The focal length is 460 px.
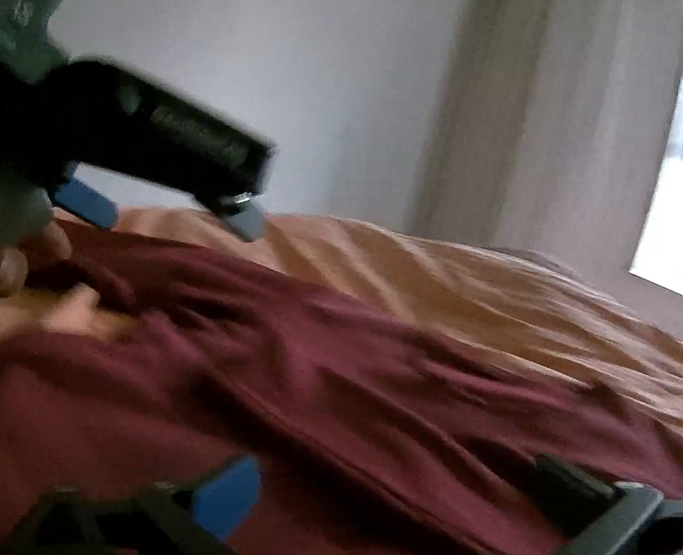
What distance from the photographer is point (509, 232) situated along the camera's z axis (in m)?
2.60

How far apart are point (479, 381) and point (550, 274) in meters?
0.34

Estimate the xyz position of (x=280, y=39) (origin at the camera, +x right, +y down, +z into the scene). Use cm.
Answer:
(-28.6, -105.4, 186.6)

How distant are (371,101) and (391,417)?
237.3 cm

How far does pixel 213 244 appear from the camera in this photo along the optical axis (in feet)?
1.65

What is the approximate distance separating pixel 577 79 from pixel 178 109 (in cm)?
279.1

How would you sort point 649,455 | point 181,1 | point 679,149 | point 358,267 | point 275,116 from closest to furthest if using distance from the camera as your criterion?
point 649,455, point 358,267, point 181,1, point 275,116, point 679,149

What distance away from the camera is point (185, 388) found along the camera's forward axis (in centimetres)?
25.0

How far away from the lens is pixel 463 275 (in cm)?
57.8

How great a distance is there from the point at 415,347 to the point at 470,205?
99.27 inches

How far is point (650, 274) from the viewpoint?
94.17 inches

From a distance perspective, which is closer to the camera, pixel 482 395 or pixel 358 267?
pixel 482 395

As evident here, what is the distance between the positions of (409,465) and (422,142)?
2.81m

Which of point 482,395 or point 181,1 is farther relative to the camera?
point 181,1

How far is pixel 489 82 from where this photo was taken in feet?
8.63

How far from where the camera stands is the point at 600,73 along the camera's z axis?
87.60 inches

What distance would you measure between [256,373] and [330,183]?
2173mm

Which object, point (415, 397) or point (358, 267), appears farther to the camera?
point (358, 267)

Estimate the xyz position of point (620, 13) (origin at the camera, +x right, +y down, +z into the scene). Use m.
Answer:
(1.552, -1.647, 2.089)

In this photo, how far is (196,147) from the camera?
0.17 m

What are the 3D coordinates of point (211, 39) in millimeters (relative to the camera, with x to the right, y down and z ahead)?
(-530, -956, 1646)

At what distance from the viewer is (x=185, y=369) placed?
0.26 m

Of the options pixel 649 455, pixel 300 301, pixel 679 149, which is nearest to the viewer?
pixel 649 455
